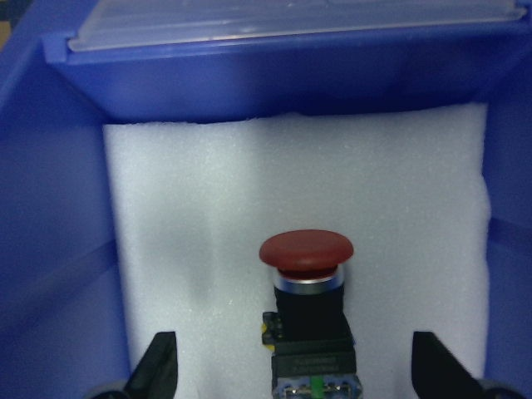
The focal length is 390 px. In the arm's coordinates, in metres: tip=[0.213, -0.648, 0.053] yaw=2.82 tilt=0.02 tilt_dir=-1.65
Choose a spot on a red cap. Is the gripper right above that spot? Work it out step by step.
Red cap: at (303, 253)
Going straight down, the gripper lands at: (298, 339)
Error right in the picture ≈ 0.002 m
Error up in the picture ≈ 0.040 m
Picture right, in the arm's axes = (cos(yaw), sin(yaw)) = (cos(2.82), sin(2.82)) = (-0.949, 0.316)
Picture up, in the arm's axes = (-sin(yaw), cos(yaw)) = (-0.316, -0.949)
Move = error right × picture right + error up × picture up = 0.002 × (-0.949, 0.316) + 0.040 × (-0.316, -0.949) = (-0.015, -0.037) m
Goal = tip + move = (0.213, -0.648) + (-0.015, -0.037) = (0.198, -0.685) m
Length of the move = √((-0.015)² + (-0.037)²) = 0.040 m
Lined up (within 0.02 m)? 0.040 ≥ 0.02, so no
